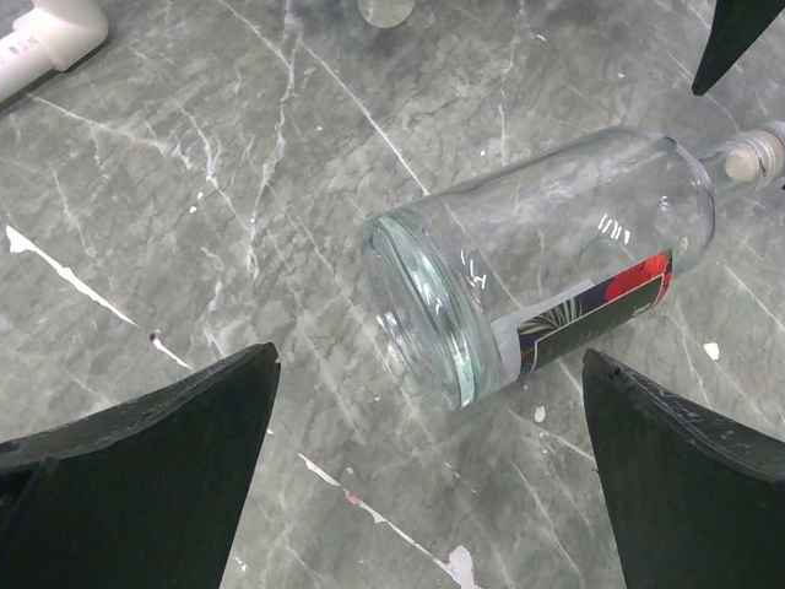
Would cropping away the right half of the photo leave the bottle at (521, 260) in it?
No
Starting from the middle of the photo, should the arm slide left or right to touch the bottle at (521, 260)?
Right
